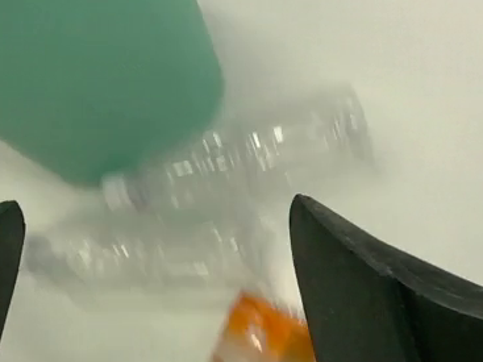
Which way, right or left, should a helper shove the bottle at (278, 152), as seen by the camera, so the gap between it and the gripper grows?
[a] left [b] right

b

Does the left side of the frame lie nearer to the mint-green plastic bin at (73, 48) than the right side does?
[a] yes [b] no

a

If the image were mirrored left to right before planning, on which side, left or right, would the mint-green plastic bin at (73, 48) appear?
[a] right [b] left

a

